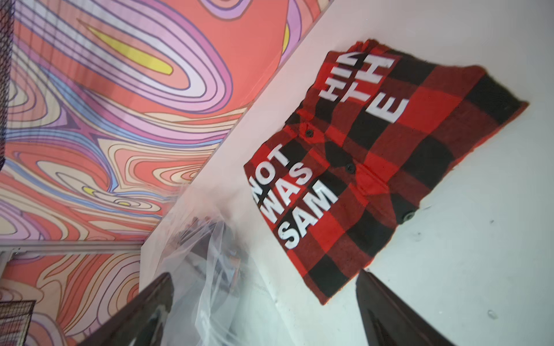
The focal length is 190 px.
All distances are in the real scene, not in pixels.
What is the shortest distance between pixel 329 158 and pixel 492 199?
0.168m

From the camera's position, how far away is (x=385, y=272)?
22.7 cm

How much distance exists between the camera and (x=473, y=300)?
177mm

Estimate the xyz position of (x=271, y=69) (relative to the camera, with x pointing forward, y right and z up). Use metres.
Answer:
(0.468, 0.007, 0.233)

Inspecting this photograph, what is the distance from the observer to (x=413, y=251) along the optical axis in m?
0.214

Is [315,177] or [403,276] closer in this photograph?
[403,276]

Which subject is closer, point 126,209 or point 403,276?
point 403,276

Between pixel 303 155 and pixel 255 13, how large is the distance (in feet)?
0.940

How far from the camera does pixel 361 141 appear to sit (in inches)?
10.18

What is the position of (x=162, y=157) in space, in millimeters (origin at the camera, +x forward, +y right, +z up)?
(561, -306, 41)

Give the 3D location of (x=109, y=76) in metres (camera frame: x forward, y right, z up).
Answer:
(0.385, -0.317, 0.179)

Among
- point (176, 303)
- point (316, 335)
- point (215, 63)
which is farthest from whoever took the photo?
point (215, 63)

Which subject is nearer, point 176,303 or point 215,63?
point 176,303

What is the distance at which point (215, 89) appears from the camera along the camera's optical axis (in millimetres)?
463

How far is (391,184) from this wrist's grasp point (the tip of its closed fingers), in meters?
0.191

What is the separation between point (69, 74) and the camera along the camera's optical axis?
1.196 feet

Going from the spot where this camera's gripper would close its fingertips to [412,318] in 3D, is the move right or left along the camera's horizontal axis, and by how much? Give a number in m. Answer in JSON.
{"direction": "right", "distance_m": 0.045}

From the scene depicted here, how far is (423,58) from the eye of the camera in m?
0.254

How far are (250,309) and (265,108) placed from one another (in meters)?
0.385

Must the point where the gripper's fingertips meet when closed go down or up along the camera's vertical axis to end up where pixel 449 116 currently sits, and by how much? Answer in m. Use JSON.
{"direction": "up", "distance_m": 0.104}

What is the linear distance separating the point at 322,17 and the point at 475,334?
1.628 ft

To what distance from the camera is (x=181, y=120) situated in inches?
19.47

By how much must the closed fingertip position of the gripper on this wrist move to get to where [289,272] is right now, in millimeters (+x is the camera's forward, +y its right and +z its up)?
(216, 33, -99)

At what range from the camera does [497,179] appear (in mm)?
184

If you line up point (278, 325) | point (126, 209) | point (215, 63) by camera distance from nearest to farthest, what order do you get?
point (278, 325) < point (215, 63) < point (126, 209)

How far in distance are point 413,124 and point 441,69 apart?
63mm

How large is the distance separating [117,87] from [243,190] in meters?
0.330
